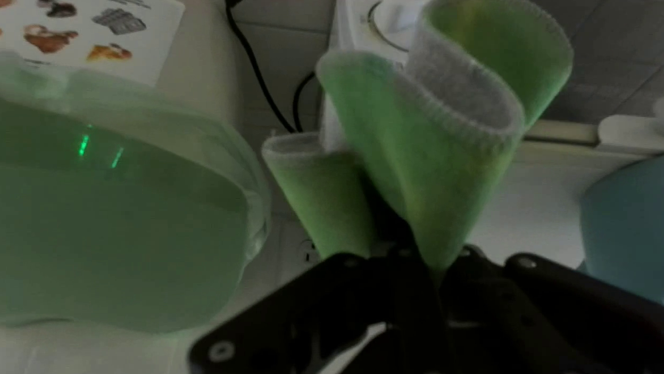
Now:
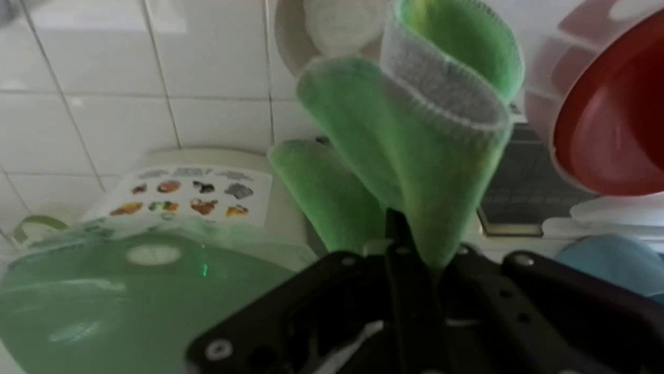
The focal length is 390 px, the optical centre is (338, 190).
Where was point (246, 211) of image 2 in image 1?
[127, 55]
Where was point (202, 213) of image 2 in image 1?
[44, 50]
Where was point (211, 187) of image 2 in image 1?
[70, 10]
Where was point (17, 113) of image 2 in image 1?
out of view
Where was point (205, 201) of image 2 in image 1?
[53, 30]
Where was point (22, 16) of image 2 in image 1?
out of view
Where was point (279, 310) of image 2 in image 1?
on the gripper
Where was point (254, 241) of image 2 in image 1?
[118, 105]
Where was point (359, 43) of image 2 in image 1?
out of view
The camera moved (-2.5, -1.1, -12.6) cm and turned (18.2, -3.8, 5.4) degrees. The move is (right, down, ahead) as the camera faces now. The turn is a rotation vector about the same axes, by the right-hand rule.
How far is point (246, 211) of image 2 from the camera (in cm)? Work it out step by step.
Same point in image 1: (127, 55)
Lens distortion: small
With the camera's turn undone = (127, 55) rotated by (-18.2, 3.8, -5.4) degrees = (163, 203)
Disparity in x = 163 - 246 = -83 px
Pixels from centre = 163 - 338 = -175 px
Depth = (focal length * move right - pixels from centre * move ahead) / disparity = (390 * (-2.5) - (-175) * (-12.6)) / (-83) = (-975 - 2205) / (-83) = -3180 / (-83) = 38.3 cm
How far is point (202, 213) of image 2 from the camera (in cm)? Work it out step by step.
Same point in image 1: (44, 50)
Lens distortion: small
With the camera's turn undone = (44, 50) rotated by (-18.2, 3.8, -5.4) degrees = (90, 207)
Disparity in x = 90 - 202 = -112 px
Pixels from centre = 90 - 338 = -248 px
Depth = (focal length * move right - pixels from centre * move ahead) / disparity = (390 * (-2.5) - (-248) * (-12.6)) / (-112) = (-975 - 3124.8) / (-112) = -4099.8 / (-112) = 36.6 cm
